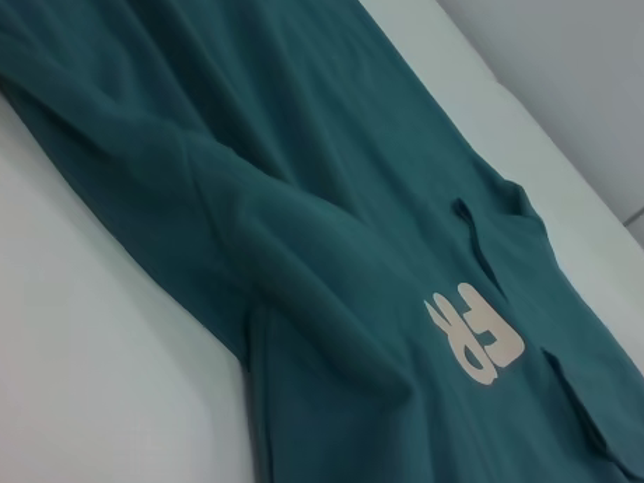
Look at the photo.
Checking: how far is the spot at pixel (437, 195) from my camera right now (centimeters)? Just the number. 52.9
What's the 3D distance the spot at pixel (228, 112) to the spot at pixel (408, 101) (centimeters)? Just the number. 26.9
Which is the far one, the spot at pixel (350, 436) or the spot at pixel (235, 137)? spot at pixel (235, 137)
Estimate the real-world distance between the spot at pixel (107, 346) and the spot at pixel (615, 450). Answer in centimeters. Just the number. 29.3
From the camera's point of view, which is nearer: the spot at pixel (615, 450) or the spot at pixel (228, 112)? spot at pixel (228, 112)
